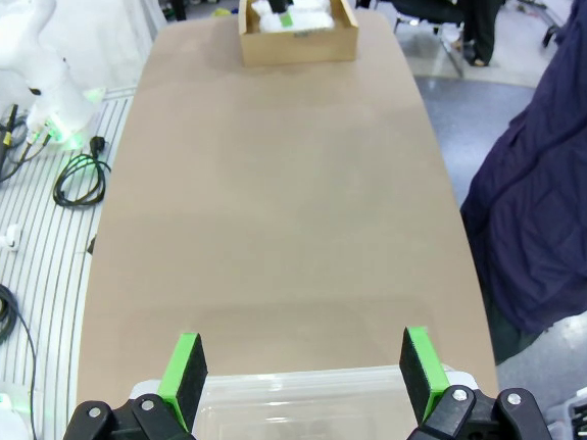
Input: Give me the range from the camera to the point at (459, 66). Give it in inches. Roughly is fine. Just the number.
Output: 86
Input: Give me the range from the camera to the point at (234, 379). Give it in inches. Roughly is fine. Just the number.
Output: 18
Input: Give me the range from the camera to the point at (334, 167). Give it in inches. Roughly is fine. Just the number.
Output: 24
